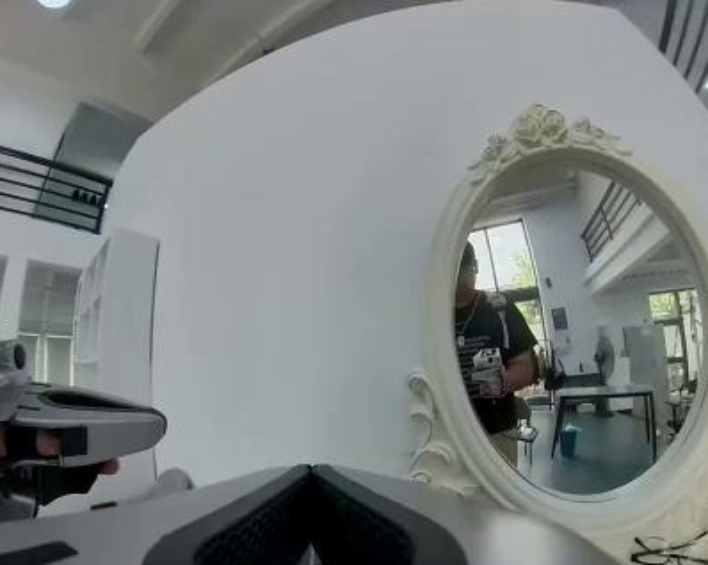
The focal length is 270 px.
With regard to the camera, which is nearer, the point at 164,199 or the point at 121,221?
the point at 164,199

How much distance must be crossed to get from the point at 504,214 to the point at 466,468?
435mm

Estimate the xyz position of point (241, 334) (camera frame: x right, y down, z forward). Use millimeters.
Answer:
(-323, 145, 714)

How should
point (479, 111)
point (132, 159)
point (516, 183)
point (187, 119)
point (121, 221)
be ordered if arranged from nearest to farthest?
point (516, 183) → point (479, 111) → point (187, 119) → point (121, 221) → point (132, 159)

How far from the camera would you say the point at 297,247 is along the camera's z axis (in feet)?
2.246

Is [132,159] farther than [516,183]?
Yes

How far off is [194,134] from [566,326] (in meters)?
1.767

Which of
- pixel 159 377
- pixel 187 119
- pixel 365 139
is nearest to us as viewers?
pixel 365 139

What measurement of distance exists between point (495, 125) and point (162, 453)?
154.6 centimetres

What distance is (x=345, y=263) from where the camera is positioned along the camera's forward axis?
0.602 meters

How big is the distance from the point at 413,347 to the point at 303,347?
25.9 cm

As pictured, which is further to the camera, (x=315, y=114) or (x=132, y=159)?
(x=132, y=159)

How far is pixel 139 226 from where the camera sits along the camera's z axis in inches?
56.91

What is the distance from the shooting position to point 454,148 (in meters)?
0.546

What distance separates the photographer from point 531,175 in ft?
1.500

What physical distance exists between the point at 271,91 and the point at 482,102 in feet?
2.717

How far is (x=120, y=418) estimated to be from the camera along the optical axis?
0.386ft

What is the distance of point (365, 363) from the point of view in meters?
0.520

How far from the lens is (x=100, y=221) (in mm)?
2431

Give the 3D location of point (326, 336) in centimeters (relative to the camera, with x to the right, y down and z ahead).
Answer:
(-6.0, 11.8, 57.8)

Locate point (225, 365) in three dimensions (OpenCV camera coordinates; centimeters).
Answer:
(-38.6, 24.2, 72.0)

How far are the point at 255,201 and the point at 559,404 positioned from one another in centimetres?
91.3

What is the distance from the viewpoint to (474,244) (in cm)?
47.6
